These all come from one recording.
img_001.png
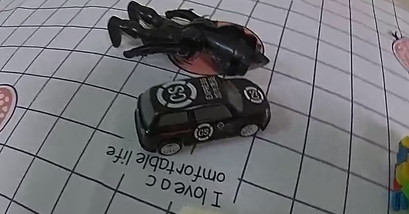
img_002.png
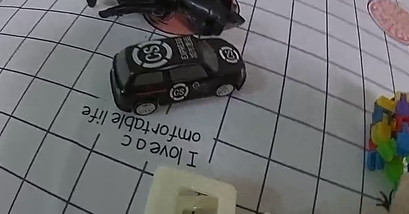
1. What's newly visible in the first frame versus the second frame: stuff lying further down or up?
up
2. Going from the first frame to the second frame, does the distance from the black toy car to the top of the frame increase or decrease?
decrease
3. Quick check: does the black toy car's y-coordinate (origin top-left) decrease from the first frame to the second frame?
yes
